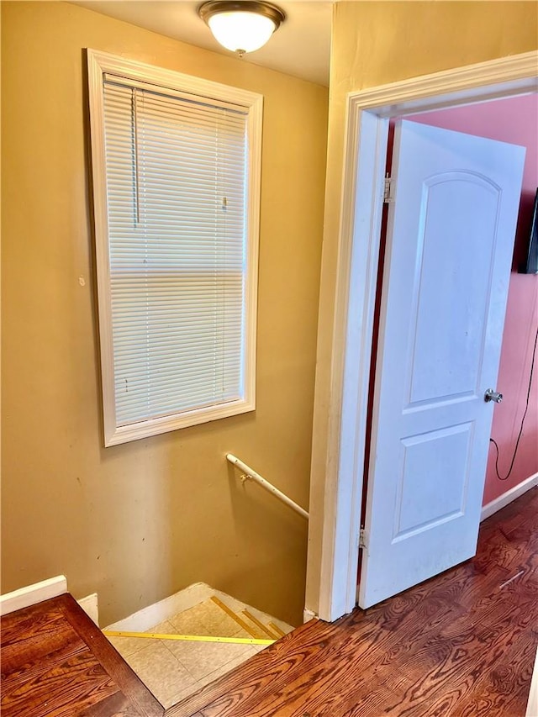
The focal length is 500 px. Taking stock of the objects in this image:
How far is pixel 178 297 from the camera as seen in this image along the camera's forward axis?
234cm

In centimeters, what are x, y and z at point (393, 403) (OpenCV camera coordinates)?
(53, 19, 212)

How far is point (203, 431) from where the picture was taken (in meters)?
2.58

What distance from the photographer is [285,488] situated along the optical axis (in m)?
3.03

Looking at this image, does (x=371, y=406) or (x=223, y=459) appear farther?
(x=223, y=459)

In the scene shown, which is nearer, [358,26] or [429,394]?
[358,26]

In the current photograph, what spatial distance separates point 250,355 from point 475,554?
1604 mm

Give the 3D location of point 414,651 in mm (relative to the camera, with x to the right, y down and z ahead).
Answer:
(587, 1182, 2018)

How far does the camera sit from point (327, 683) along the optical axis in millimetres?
1849

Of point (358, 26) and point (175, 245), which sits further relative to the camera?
point (175, 245)

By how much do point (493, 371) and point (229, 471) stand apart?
4.76ft

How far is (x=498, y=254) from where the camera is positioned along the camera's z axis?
230 centimetres

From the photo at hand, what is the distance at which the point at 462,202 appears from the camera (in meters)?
2.11

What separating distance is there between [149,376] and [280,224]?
1.07 meters

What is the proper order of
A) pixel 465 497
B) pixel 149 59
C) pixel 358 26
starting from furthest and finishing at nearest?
pixel 465 497 > pixel 149 59 > pixel 358 26

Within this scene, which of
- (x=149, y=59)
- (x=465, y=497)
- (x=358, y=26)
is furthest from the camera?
(x=465, y=497)

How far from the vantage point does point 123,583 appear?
240 centimetres

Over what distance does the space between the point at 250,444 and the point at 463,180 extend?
1689 millimetres

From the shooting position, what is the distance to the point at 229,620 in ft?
8.61

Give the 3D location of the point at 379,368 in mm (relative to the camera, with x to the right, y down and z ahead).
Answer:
(451, 41, 2043)

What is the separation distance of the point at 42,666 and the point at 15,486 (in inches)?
26.0

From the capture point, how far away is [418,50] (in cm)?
156

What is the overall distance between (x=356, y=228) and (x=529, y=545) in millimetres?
2118
